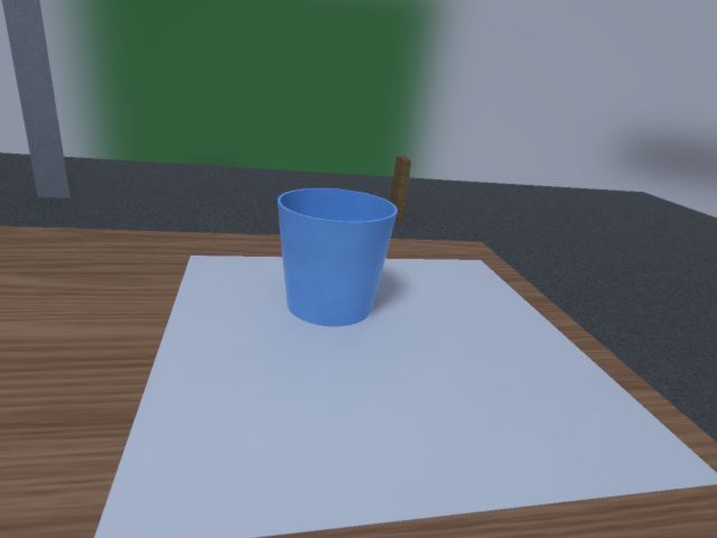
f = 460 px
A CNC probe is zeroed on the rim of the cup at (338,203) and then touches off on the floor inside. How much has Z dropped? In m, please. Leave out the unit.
0.087
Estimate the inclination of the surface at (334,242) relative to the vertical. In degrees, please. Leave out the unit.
6
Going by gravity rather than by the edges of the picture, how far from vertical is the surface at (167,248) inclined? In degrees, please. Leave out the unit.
90
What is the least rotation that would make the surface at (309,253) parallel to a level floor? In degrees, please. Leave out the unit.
83
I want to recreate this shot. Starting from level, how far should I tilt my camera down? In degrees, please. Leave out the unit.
23
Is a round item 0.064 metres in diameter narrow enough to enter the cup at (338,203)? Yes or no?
Yes
